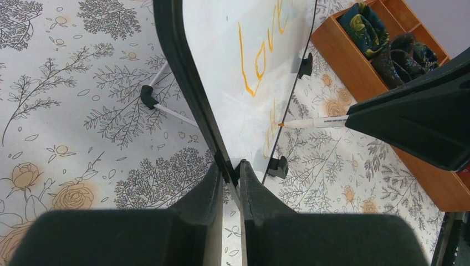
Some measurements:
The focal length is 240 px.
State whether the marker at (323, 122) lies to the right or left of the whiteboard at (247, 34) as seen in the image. Right
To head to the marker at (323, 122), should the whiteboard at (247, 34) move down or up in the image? Down
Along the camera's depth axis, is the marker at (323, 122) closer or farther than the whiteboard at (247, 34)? Farther
